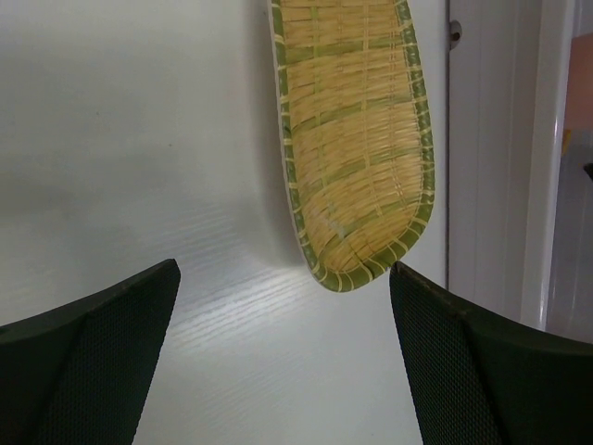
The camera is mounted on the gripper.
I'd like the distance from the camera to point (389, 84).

About 286 mm

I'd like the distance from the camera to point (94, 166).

About 173 mm

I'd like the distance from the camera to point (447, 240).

About 437 mm

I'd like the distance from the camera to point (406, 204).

About 322 mm

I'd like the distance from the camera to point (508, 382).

About 64 mm

